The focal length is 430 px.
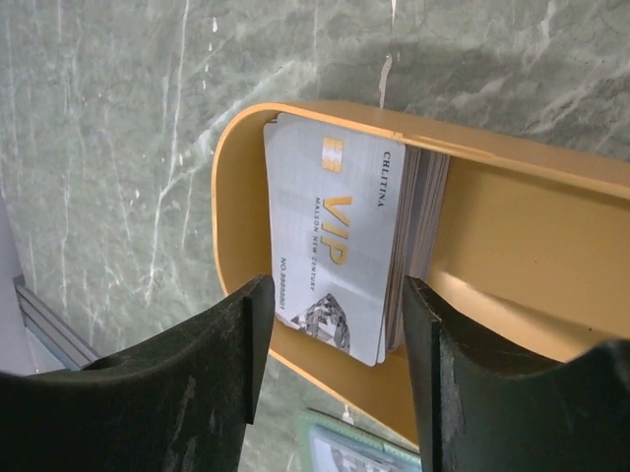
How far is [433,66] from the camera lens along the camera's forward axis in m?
0.145

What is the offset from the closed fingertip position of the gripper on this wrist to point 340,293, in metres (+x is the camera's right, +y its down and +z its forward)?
(0.002, 0.004, 0.012)

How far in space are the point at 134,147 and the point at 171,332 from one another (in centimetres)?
22.8

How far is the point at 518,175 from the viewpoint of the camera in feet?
0.428

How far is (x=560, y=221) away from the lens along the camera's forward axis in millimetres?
126

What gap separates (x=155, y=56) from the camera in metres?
0.252

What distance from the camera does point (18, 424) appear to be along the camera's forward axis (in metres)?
0.043

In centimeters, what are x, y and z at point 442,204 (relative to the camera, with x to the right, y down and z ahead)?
(4.6, -1.2, 15.1)

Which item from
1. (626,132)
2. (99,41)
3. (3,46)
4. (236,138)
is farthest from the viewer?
(3,46)

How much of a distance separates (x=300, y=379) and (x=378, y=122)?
170 millimetres

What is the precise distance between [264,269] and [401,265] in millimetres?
72

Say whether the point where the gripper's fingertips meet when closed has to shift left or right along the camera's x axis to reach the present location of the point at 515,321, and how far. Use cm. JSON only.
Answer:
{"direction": "right", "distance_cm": 6.3}

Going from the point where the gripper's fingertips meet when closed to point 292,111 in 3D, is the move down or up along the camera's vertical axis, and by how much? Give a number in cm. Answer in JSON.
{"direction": "up", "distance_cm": 5.7}

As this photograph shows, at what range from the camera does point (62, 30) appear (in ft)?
1.035

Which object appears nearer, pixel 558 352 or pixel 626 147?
pixel 626 147

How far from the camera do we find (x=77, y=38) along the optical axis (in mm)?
305

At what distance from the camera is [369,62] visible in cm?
16.0

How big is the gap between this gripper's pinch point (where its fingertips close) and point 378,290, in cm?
1.4

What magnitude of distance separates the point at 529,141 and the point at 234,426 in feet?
0.359

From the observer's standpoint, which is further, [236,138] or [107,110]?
[107,110]

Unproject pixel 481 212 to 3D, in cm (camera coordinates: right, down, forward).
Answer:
(5.7, -0.8, 14.2)

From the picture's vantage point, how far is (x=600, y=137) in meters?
0.117

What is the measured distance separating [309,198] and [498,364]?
10.1 cm

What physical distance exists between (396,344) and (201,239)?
0.155 meters

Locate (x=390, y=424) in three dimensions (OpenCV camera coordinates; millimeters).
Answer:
(26, 65, 146)

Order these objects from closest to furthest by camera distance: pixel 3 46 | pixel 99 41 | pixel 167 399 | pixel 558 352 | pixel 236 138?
pixel 167 399 < pixel 558 352 < pixel 236 138 < pixel 99 41 < pixel 3 46
